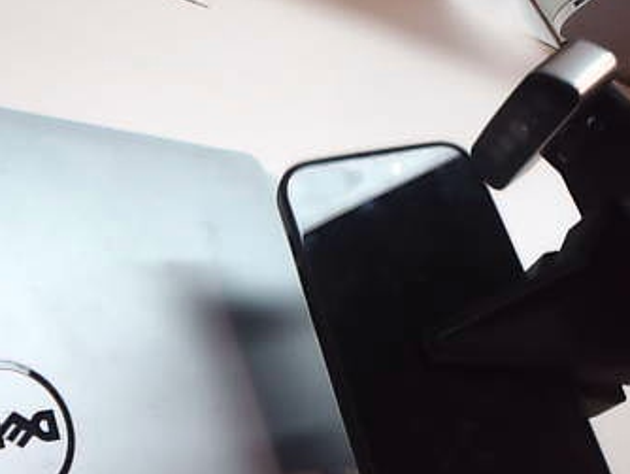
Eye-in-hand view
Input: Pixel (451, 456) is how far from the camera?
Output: 28.4 cm
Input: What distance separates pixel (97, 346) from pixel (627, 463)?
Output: 39.9 cm
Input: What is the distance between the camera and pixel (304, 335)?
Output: 34.5 cm
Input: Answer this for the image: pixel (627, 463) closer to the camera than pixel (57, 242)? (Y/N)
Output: N
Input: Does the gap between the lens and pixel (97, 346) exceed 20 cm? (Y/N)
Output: Y
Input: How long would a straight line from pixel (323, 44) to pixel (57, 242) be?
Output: 34.3 cm
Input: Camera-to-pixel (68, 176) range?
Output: 29.3 cm
